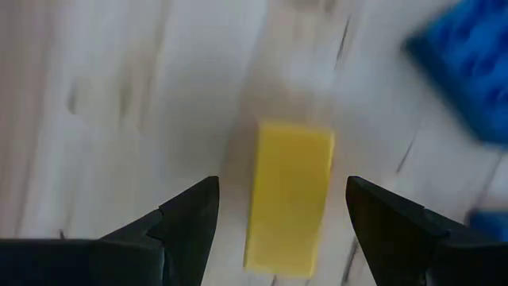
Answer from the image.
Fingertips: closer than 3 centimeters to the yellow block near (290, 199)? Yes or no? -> Yes.
